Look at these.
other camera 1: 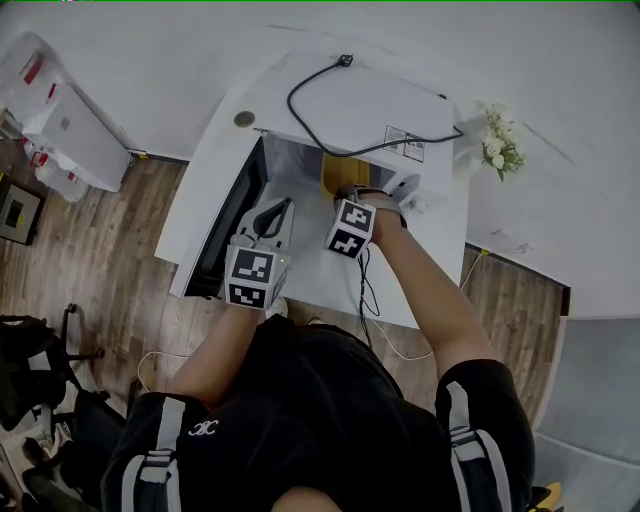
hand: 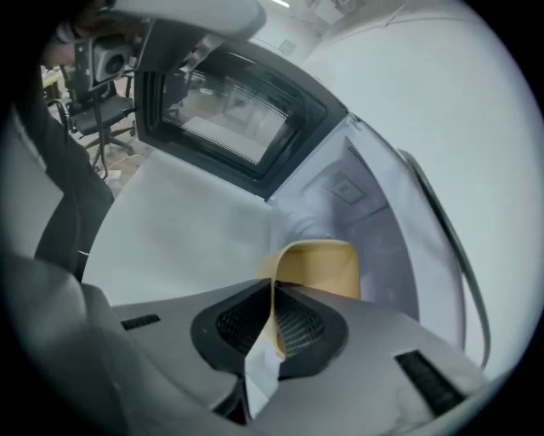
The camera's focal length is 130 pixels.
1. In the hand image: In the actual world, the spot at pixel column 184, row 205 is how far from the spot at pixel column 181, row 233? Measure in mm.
56mm
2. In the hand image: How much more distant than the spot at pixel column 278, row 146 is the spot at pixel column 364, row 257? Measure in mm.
112mm
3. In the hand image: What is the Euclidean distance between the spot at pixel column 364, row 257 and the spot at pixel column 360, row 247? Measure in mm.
32mm
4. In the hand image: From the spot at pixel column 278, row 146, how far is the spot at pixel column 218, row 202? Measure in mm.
161mm
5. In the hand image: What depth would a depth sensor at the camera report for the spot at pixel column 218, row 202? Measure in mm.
258mm
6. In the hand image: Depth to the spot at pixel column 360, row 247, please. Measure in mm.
332mm
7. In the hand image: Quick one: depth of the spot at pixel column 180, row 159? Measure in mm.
237mm
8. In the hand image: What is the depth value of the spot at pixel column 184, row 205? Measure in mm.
225mm
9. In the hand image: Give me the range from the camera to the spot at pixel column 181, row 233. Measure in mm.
209mm
